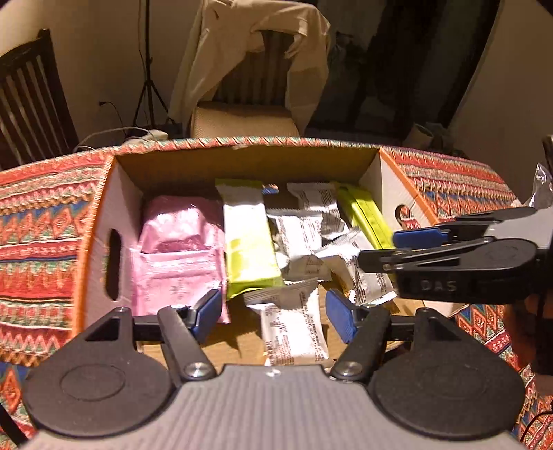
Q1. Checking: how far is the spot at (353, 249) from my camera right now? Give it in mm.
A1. From where the picture was taken, the spot at (353, 249) is about 247 mm away.

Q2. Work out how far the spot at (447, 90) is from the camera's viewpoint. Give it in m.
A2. The z-distance from the camera to the spot at (447, 90) is 1.749 m.

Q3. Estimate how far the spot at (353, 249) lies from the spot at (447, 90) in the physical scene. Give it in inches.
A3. The spot at (353, 249) lies at a distance from the spot at (447, 90) of about 99.4 in.

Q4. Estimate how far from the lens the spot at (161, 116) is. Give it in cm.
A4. From the viewpoint of this photo, the spot at (161, 116) is 136.1 cm away.

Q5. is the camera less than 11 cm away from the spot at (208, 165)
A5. Nope.

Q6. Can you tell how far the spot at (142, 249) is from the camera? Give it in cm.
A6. Relative to the camera, the spot at (142, 249) sits at a depth of 22.3 cm.

